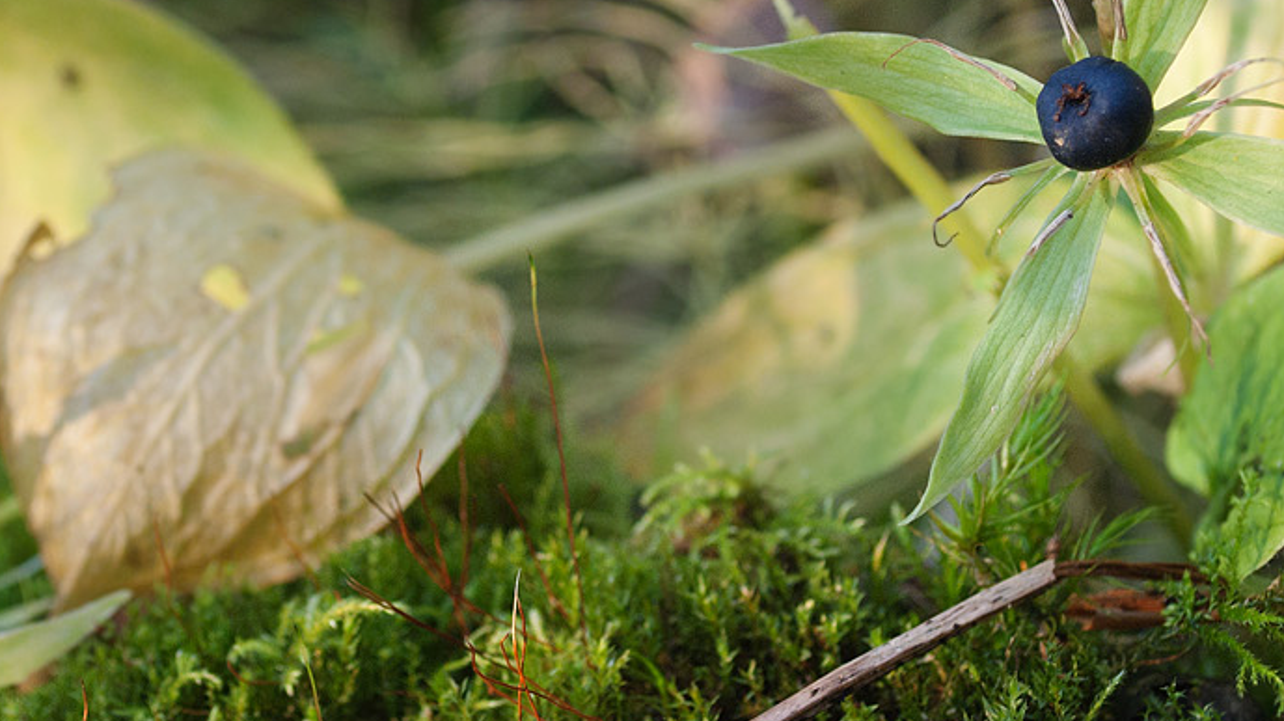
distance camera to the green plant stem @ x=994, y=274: 7 inches
